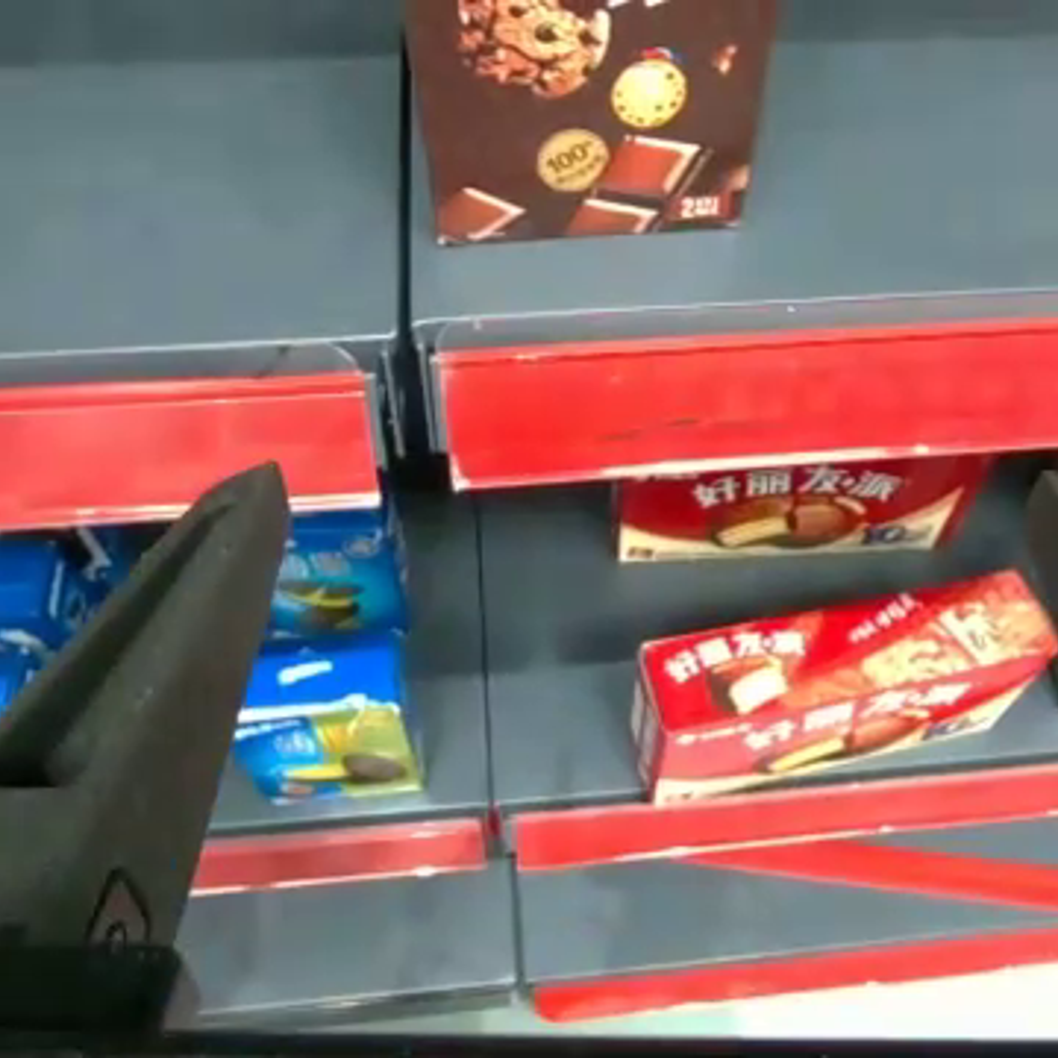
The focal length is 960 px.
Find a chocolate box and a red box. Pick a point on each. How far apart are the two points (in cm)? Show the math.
Chocolate box: pixel (589, 98), depth ≈ 28.4 cm
Red box: pixel (780, 695), depth ≈ 56.2 cm
Gap in the image plane ≈ 25.2 cm
Depth gap = 56.2 - 28.4 = 27.8 cm
Total distance = √(gap in the image plane² + depth gap²) = √(25.2² + 27.8²) = 37.5 cm
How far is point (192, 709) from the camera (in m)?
0.094
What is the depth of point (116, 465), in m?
0.289
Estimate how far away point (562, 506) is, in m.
0.751
